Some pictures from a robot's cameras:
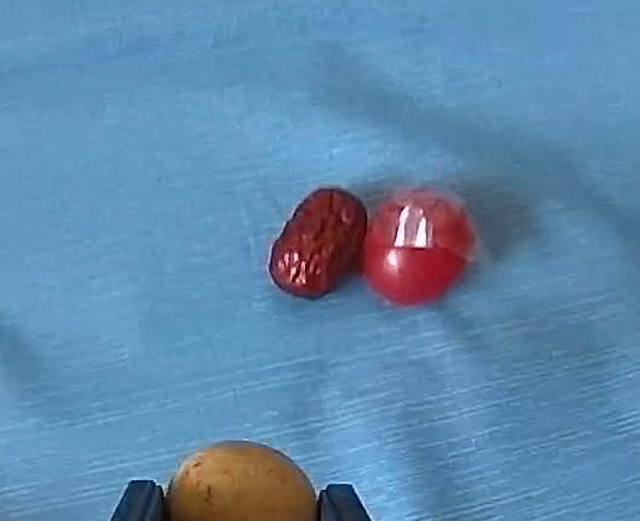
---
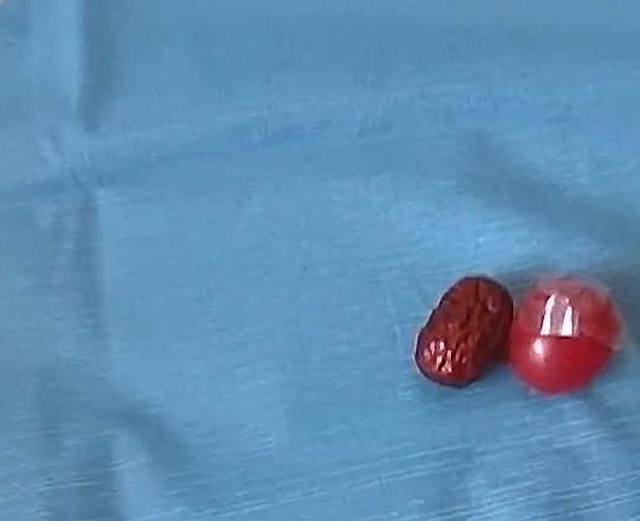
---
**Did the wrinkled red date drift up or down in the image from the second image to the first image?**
up

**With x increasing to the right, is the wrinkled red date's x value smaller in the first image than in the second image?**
yes

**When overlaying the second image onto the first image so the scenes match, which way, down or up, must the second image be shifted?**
up

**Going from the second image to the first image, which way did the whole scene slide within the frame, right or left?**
left

